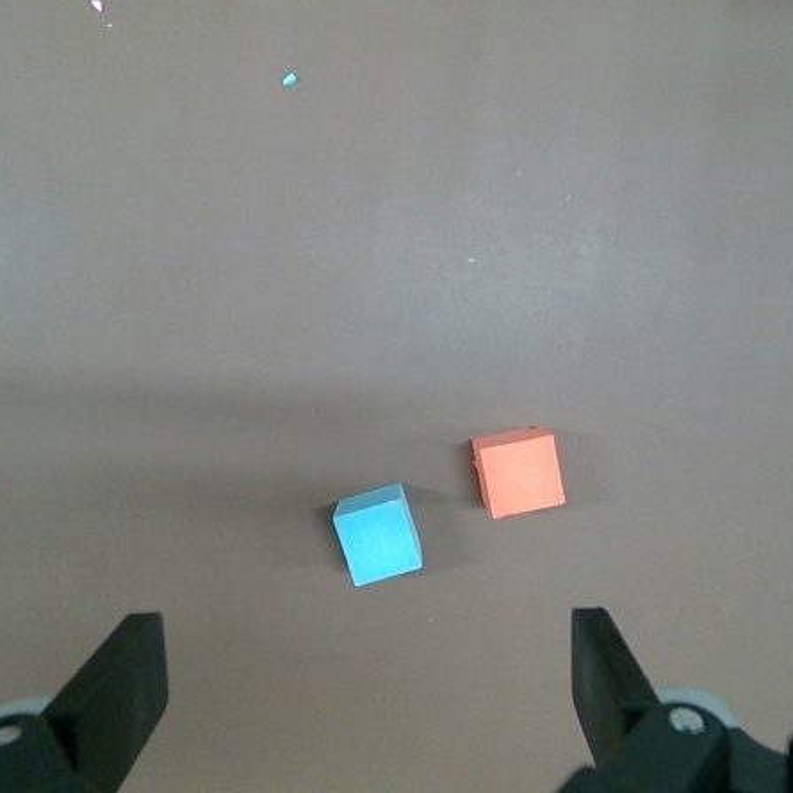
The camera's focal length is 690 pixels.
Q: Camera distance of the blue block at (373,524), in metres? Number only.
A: 0.565
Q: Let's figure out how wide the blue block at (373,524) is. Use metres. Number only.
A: 0.062
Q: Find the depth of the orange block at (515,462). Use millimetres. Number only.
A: 562
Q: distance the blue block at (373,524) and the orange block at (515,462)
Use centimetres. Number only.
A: 12.7
